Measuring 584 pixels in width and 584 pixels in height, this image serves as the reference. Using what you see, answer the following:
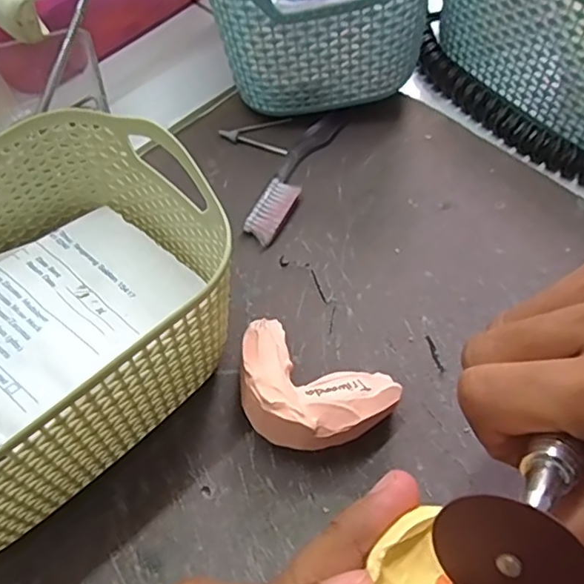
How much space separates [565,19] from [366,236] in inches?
5.40

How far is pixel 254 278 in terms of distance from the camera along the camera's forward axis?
0.969ft

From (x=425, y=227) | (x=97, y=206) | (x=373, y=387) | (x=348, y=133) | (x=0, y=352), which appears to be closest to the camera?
(x=0, y=352)

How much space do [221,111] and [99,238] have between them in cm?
13.4

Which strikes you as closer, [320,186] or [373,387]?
[373,387]

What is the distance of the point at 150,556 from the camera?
226mm

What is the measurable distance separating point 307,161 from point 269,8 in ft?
0.273

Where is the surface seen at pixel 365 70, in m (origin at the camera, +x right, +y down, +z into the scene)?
(0.038, -0.117, 0.320)

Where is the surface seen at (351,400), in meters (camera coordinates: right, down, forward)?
(0.023, 0.043, 0.234)

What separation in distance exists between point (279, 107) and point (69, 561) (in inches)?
9.92

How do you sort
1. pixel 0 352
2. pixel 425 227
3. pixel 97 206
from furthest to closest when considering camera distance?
pixel 425 227 > pixel 97 206 > pixel 0 352

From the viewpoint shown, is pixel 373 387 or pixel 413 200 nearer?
pixel 373 387

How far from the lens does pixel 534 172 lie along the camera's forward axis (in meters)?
0.336

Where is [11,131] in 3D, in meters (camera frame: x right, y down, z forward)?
(-0.114, -0.065, 0.233)

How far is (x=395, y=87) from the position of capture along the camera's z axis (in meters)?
0.336

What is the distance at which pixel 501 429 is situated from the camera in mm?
170

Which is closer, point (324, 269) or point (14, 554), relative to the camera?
point (14, 554)

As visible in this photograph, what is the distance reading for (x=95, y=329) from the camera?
0.756ft

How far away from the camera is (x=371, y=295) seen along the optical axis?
0.962 ft

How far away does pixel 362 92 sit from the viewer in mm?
332

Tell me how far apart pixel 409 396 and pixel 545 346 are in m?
0.097

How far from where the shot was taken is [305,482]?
0.243 metres

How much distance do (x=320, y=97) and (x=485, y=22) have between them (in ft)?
0.322
